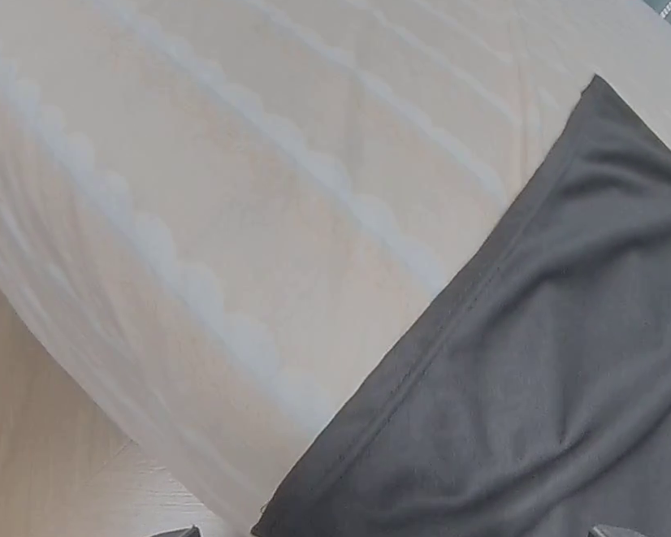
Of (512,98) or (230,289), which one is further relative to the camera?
(512,98)

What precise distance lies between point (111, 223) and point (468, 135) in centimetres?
19.1

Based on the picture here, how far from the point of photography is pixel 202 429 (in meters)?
0.174

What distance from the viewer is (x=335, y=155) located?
0.645ft

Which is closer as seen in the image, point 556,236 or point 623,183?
point 556,236

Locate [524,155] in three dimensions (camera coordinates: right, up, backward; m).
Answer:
(0.114, 0.073, -0.243)

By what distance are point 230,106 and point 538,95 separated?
23.4cm

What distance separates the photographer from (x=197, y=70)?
0.207 meters

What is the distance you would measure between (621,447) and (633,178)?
20.8 cm

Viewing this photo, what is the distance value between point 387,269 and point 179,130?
111 millimetres

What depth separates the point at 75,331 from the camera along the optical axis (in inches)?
9.09

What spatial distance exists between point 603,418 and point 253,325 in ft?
0.508

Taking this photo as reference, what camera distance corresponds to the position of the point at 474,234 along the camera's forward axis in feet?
0.639

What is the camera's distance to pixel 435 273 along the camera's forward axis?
0.176m

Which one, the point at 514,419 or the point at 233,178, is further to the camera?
the point at 233,178

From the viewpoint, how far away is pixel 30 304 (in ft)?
0.905

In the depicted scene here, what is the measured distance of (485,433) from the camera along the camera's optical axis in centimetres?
14.1

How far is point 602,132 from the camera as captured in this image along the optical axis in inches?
11.23

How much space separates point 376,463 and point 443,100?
0.701 feet

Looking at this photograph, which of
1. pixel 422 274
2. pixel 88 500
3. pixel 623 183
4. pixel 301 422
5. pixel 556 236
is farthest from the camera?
pixel 88 500

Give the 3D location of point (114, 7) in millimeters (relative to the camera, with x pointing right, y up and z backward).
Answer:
(-132, 156, -221)

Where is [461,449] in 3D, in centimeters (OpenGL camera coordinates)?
(4.5, -6.4, -13.7)

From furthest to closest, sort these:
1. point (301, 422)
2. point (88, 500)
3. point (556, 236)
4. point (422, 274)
point (88, 500)
point (556, 236)
point (422, 274)
point (301, 422)
